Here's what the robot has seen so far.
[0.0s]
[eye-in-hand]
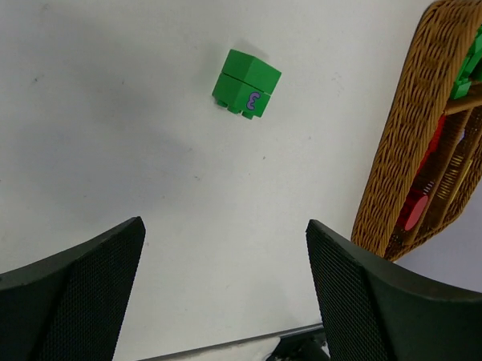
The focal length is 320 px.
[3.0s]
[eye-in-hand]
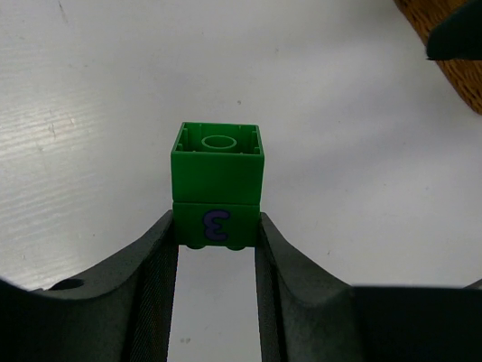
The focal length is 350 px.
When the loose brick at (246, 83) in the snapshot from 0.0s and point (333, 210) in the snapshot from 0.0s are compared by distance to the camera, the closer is the loose brick at (246, 83) in the snapshot from 0.0s.
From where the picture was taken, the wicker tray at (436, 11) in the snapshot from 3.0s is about 356 mm away.
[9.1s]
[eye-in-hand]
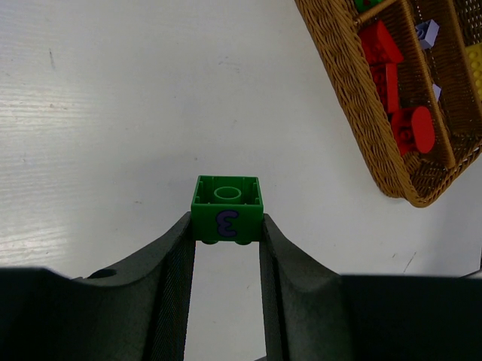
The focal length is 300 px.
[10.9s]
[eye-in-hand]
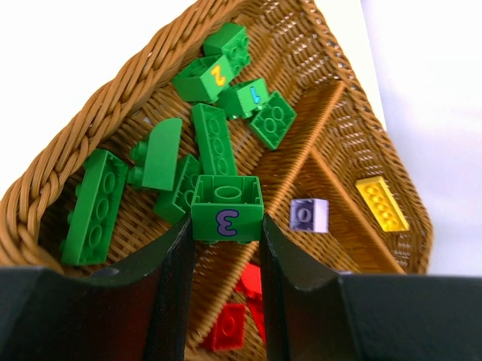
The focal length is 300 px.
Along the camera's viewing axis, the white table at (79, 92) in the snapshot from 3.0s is 276 mm out.
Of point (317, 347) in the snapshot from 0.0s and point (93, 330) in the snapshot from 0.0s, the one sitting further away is point (317, 347) in the snapshot from 0.0s.
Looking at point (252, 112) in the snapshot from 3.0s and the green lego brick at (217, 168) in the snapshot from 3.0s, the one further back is point (252, 112) in the snapshot from 3.0s.
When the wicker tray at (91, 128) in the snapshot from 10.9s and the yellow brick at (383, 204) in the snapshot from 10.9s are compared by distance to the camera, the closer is the wicker tray.
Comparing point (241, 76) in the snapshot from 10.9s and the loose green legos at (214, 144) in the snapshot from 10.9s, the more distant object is point (241, 76) in the snapshot from 10.9s.
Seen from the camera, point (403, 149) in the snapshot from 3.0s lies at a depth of 392 mm.
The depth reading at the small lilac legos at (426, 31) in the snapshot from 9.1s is 400 mm.
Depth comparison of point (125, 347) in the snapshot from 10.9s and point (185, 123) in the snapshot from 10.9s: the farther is point (185, 123) in the snapshot from 10.9s.
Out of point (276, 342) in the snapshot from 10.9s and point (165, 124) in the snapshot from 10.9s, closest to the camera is point (276, 342) in the snapshot from 10.9s.
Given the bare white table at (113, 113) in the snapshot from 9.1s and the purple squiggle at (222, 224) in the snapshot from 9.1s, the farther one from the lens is the bare white table.
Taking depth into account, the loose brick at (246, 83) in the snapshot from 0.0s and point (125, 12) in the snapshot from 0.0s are 89 mm apart.
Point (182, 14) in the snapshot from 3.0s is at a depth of 302 mm.
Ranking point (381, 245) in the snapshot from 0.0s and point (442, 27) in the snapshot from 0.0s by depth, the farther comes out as point (381, 245) in the snapshot from 0.0s.
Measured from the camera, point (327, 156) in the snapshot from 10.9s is 327 mm away.
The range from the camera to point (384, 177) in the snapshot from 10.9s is 347 mm.
